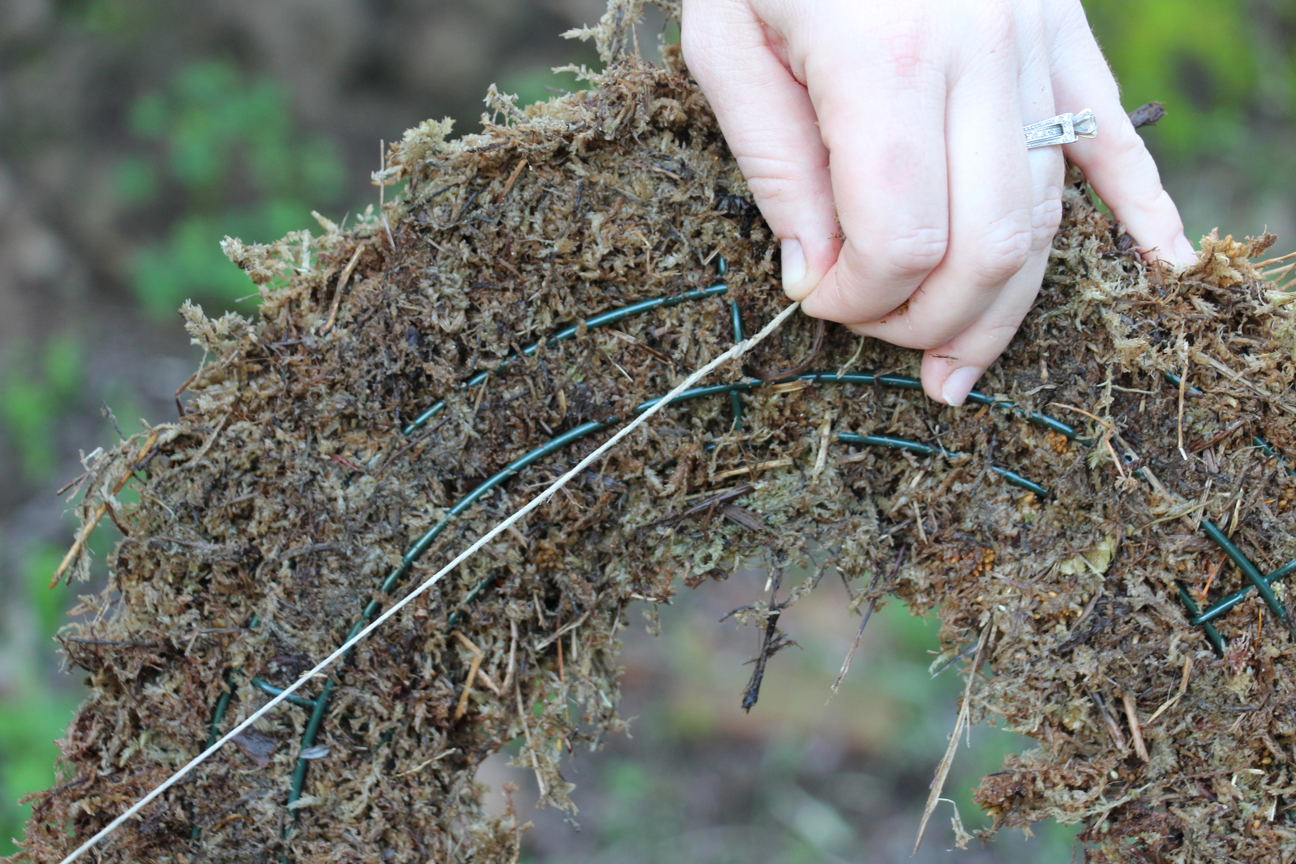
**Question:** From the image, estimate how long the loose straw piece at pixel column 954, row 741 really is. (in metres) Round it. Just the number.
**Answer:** 0.05

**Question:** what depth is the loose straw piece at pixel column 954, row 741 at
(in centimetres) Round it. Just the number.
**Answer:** 20

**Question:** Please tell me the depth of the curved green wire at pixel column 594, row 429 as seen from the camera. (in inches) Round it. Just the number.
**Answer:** 8

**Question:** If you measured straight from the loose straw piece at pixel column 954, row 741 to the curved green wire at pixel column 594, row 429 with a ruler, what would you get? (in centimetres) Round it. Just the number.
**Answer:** 11

